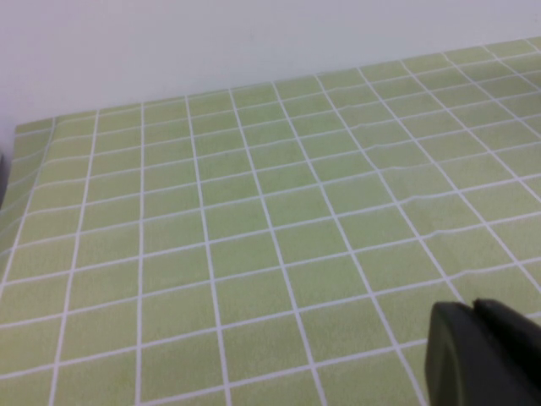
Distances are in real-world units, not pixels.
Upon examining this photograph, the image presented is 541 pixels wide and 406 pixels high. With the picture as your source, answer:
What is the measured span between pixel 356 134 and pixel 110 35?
0.920 ft

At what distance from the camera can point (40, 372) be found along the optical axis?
328 mm

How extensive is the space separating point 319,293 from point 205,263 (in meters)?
0.091

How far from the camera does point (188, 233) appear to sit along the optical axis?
0.420m

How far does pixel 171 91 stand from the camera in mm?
601

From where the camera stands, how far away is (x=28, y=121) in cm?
59.1

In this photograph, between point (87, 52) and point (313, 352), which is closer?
point (313, 352)

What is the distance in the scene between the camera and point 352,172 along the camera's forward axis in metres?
0.463

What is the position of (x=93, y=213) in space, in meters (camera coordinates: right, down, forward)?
(-0.152, 0.003, 0.451)

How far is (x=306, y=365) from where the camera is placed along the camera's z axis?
0.314 metres

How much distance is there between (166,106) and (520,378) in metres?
0.559

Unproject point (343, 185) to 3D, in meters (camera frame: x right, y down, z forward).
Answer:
(0.068, -0.021, 0.449)

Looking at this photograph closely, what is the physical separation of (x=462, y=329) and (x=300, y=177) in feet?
1.215

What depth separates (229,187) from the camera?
463mm

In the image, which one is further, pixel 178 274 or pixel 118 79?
pixel 118 79

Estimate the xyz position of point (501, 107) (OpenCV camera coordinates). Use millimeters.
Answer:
(240, -104, 528)

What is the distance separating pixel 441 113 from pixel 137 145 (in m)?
0.316

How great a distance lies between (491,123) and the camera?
1.658 ft

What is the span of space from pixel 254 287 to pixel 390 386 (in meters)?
0.116

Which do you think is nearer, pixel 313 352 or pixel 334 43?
pixel 313 352

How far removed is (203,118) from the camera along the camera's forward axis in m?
0.568
